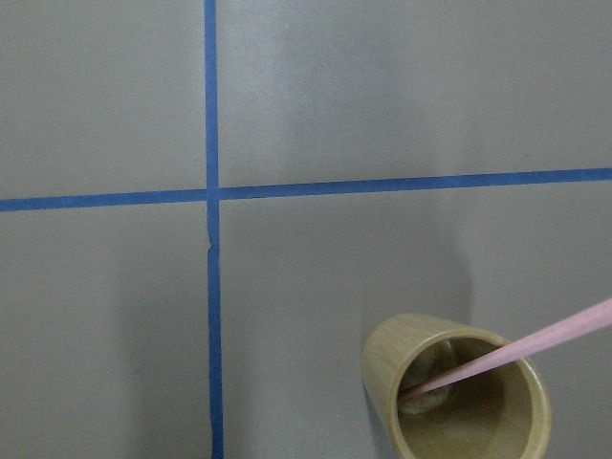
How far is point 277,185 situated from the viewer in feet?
1.170

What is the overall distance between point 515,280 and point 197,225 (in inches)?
10.03

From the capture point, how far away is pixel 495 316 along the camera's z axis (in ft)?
1.124

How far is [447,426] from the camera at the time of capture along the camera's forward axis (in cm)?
29.2

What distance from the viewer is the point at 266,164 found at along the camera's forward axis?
359mm

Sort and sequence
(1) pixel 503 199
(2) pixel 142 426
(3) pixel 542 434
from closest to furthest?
(3) pixel 542 434, (2) pixel 142 426, (1) pixel 503 199

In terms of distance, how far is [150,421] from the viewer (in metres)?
0.333

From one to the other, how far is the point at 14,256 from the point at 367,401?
298 millimetres

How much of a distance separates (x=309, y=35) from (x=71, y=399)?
346 mm

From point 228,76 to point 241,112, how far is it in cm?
3.3

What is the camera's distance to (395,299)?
34.5 cm

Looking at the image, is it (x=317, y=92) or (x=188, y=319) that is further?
(x=317, y=92)

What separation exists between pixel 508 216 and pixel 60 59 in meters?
0.391

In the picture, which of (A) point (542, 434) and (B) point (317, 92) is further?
(B) point (317, 92)

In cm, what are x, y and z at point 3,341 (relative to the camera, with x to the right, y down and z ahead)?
(-23.5, 8.8, 34.0)

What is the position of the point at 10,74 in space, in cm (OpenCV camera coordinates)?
(-24.8, -12.9, 36.9)

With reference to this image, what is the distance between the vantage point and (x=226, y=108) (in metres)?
0.365

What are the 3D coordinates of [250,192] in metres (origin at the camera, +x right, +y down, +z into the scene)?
(-0.046, -0.029, 0.356)

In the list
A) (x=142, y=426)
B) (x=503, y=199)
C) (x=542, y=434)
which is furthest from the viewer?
(x=503, y=199)

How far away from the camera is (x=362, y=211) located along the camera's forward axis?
13.93 inches

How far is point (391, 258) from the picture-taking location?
1.145ft

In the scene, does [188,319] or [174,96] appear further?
[174,96]

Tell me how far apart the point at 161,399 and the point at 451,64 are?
0.355m
